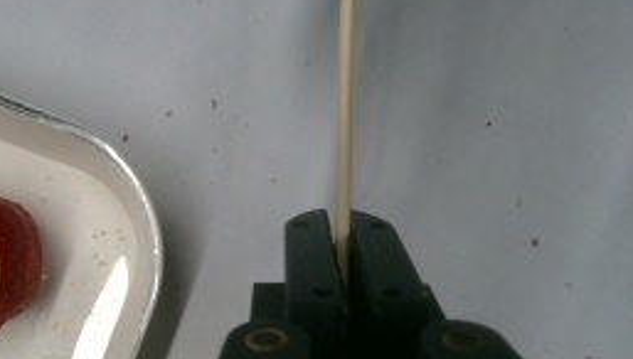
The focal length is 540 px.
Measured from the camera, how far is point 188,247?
12.7 cm

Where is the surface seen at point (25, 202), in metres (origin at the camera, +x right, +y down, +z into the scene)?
(-0.069, 0.005, 0.122)

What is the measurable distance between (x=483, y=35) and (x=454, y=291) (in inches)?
2.51

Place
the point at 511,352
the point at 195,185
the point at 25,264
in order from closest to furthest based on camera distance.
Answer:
the point at 511,352 → the point at 25,264 → the point at 195,185

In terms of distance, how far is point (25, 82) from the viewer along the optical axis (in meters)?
0.128

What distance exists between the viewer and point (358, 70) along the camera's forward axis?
0.443ft

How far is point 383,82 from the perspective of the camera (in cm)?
13.5

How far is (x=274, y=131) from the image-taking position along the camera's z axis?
0.432 ft

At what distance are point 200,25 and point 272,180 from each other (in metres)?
0.042

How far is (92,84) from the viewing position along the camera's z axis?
12.9 cm

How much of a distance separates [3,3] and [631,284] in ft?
0.555

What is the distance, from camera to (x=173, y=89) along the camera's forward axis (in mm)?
131

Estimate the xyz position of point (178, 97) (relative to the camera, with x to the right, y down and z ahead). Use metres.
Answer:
(-0.034, -0.020, 0.131)

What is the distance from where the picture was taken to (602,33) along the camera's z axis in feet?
0.462

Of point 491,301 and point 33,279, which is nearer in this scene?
point 33,279

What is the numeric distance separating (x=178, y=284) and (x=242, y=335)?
0.062 meters

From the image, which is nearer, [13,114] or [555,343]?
[13,114]

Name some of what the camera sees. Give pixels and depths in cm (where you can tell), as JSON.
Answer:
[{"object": "thin wooden skewer", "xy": [346, 87]}, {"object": "tray", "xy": [126, 193], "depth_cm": 11.8}]
